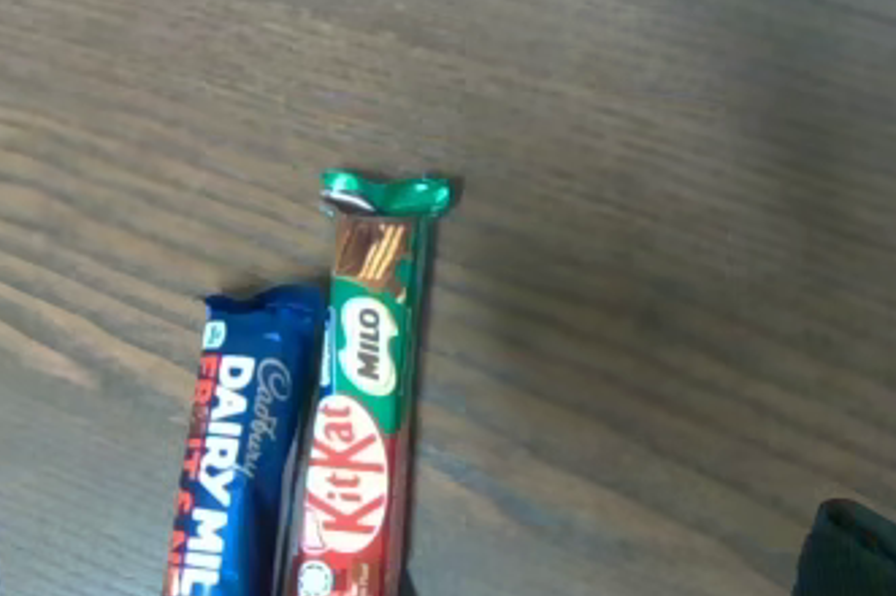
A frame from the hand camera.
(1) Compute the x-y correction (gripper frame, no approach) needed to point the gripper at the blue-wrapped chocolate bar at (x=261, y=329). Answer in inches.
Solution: Move 1.4 in to the left and 2.5 in down.
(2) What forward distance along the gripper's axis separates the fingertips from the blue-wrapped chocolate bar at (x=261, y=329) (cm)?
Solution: 14.3 cm along the approach axis.
